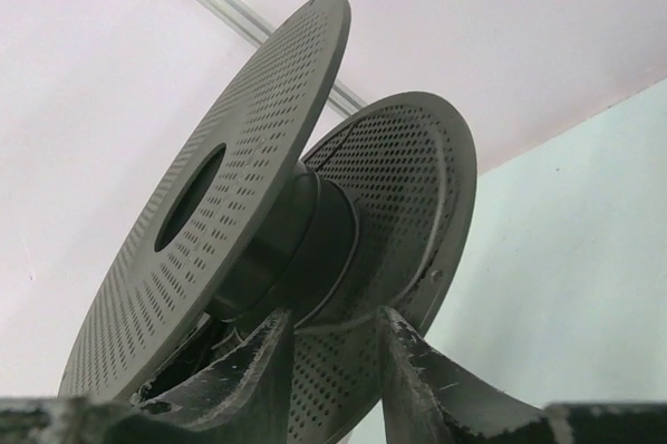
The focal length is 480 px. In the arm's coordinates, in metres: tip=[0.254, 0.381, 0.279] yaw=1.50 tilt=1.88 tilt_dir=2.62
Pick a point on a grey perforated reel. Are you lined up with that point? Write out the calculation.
Grey perforated reel: at (324, 235)
Going straight down, the gripper lands at: (334, 320)
Error right in the picture: about 0.010 m (as if seen from straight overhead; perspective puts the point's pixel left of the landing spot)
Error up in the picture: about 0.044 m
Picture right, in the arm's axes = (cos(yaw), sin(yaw)) = (cos(1.50), sin(1.50)) = (0.071, 0.997)
Picture up, in the arm's axes = (-sin(yaw), cos(yaw)) = (-0.997, 0.071)
Move = error right * picture right + error up * picture up = 0.010 * (0.071, 0.997) + 0.044 * (-0.997, 0.071) = (-0.043, 0.013) m
Target = tip + move = (0.254, 0.381) + (-0.043, 0.013) = (0.211, 0.394) m
Distance to move = sqrt((-0.043)^2 + 0.013^2) = 0.045 m
Lined up (within 0.02 m)? 0.045 >= 0.02, so no
